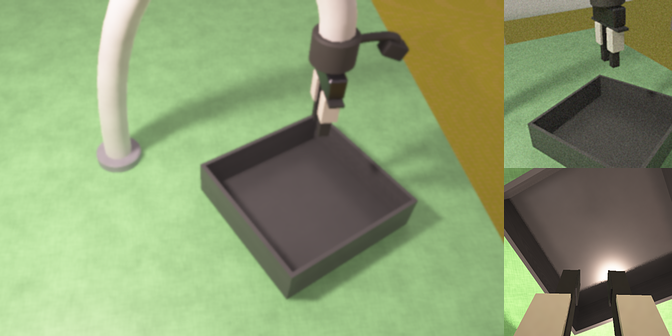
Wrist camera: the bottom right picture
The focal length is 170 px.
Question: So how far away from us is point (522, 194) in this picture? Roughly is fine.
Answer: 321 mm

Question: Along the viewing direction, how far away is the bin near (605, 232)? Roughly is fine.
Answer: 340 mm

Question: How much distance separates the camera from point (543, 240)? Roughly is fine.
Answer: 352 mm

